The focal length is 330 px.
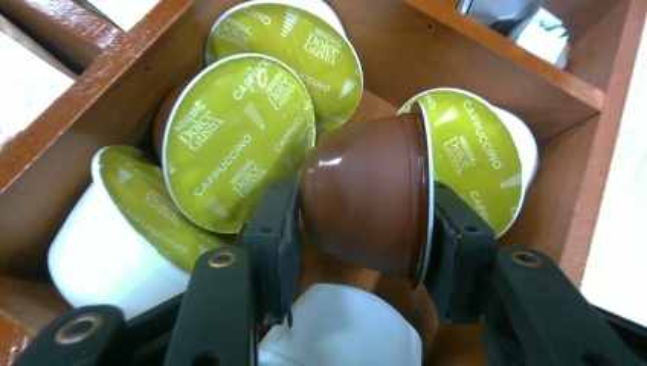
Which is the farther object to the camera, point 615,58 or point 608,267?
point 608,267

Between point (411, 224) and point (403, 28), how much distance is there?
0.074 m

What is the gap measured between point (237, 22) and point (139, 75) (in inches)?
1.26

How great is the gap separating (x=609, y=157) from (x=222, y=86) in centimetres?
11.1

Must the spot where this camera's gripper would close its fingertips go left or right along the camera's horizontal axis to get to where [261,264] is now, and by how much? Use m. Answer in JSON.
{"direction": "left", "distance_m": 0.022}

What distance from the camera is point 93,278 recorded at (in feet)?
0.241

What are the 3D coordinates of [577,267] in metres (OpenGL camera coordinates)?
(0.064, -0.021, -0.083)

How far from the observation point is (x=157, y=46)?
0.087 meters

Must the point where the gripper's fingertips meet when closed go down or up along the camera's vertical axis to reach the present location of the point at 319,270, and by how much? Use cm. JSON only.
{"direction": "down", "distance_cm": 2.5}

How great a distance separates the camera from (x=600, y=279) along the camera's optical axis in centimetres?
13.9

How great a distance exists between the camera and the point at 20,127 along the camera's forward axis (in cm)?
9.0

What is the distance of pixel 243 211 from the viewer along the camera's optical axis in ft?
0.307

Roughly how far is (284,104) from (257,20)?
25mm

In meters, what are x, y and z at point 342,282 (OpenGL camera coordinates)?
(0.007, -0.037, -0.123)

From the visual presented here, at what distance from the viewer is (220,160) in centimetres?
8.8

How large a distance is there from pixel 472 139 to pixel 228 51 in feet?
0.263

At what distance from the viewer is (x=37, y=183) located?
2.95 inches

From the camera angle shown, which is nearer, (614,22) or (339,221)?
(339,221)

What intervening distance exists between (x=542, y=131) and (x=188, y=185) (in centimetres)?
11.8

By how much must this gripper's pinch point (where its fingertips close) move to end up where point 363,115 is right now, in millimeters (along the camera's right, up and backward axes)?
(8, 37, -31)

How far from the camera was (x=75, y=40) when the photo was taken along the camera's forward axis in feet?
0.283

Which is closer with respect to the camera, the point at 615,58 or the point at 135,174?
the point at 135,174

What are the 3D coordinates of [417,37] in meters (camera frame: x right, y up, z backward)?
(0.032, 0.050, -0.112)

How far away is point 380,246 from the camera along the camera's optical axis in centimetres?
7.4

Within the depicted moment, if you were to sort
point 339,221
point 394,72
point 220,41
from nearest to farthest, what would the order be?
point 339,221 < point 220,41 < point 394,72

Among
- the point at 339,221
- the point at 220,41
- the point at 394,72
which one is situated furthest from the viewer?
the point at 394,72

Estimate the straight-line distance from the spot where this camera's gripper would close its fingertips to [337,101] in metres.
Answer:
0.036
